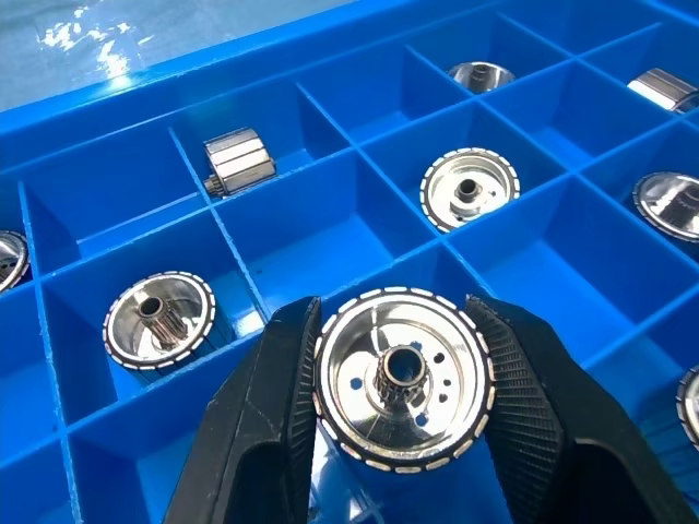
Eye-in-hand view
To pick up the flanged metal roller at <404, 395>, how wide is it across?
3.4 cm

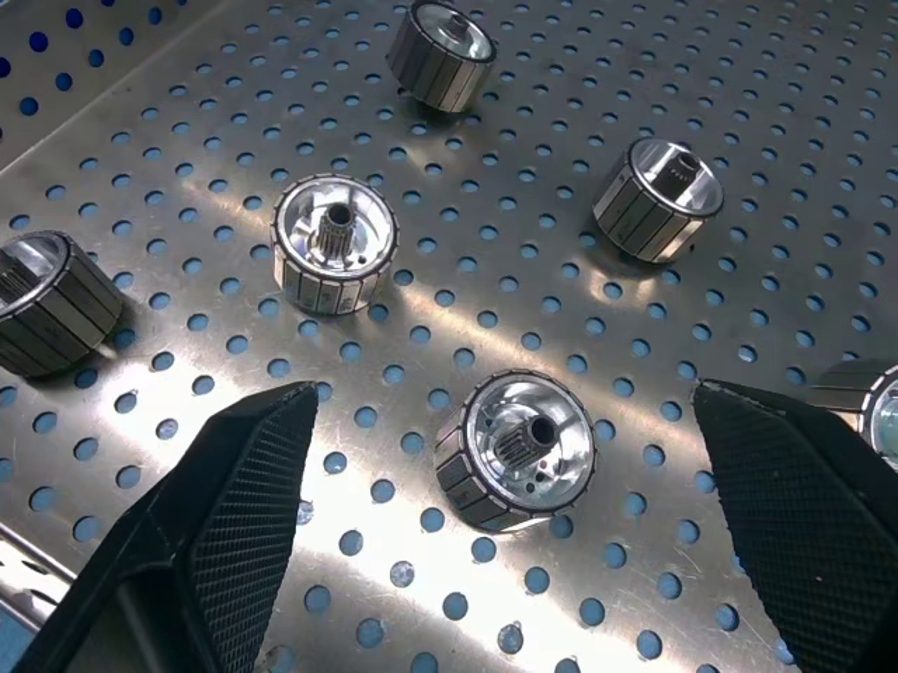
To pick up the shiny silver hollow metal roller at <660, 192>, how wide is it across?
4.0 cm

